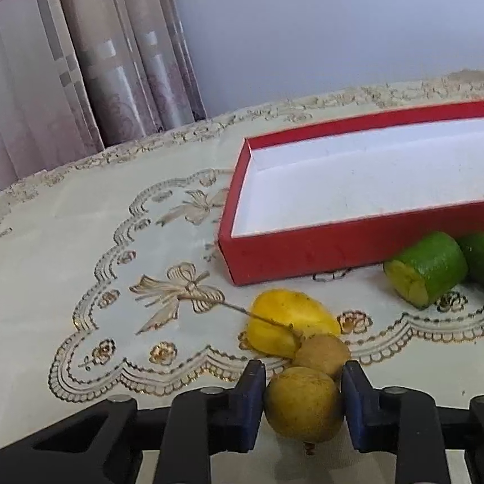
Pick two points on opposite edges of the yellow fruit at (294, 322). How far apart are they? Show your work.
Physical size: about 3.4 cm
Edges: (288, 358), (300, 292)
Apparent size = sqrt((300 - 288)^2 + (358 - 292)^2) = 67 px
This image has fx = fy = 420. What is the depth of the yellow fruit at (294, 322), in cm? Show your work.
Distance = focal length * physical size / apparent size = 420 * 3.4 / 67 = 21.3 cm
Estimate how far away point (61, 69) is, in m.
0.731
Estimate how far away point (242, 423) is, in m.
0.100
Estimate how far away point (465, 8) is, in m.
0.905
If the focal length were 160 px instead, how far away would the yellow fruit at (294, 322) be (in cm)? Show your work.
Distance = focal length * physical size / apparent size = 160 * 3.4 / 67 = 8.1 cm
